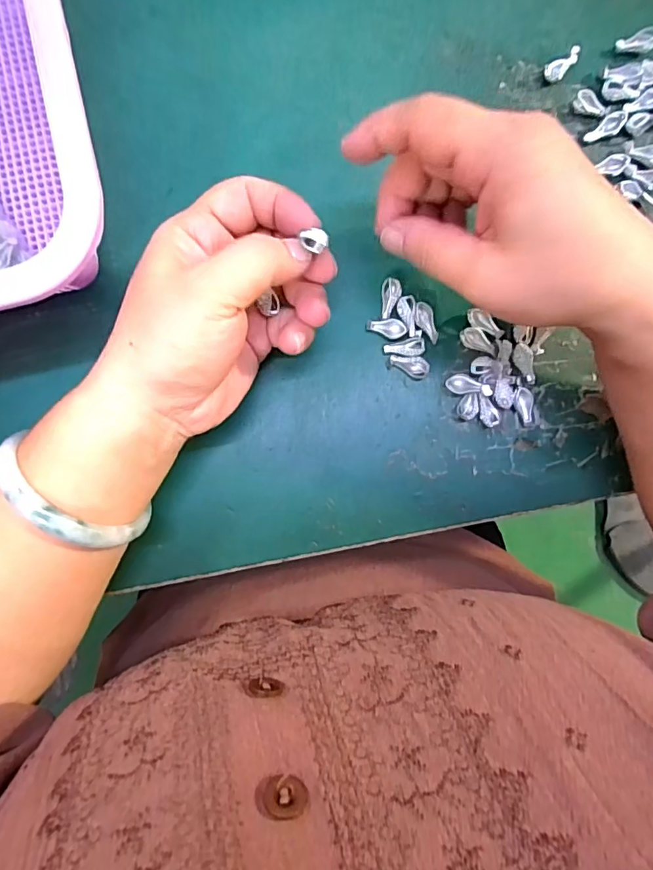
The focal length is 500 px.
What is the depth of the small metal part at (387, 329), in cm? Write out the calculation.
Edges: (371, 321), (404, 336)
Actual span ≈ 1.9 cm
Span in pixels = √((404 − 371)² + (336 − 321)²) = 36 px
Distance = focal length × actual span ÷ span in pixels = 500 × 1.9 ÷ 36 = 26.4 cm
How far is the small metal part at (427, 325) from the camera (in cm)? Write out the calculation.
Edges: (423, 301), (432, 344)
Actual span ≈ 2.3 cm
Span in pixels = √((432 − 423)² + (344 − 301)²) = 44 px
Distance = focal length × actual span ÷ span in pixels = 500 × 2.3 ÷ 44 = 26.1 cm
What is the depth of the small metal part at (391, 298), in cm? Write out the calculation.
Edges: (388, 277), (388, 318)
Actual span ≈ 2.2 cm
Span in pixels = 318 − 277 = 41 px
Distance = focal length × actual span ÷ span in pixels = 500 × 2.2 ÷ 41 = 26.8 cm
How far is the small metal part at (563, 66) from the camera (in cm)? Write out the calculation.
Edges: (542, 77), (580, 51)
Actual span ≈ 2.5 cm
Span in pixels = √((580 − 542)² + (77 − 51)²) = 46 px
Distance = focal length × actual span ÷ span in pixels = 500 × 2.5 ÷ 46 = 27.2 cm
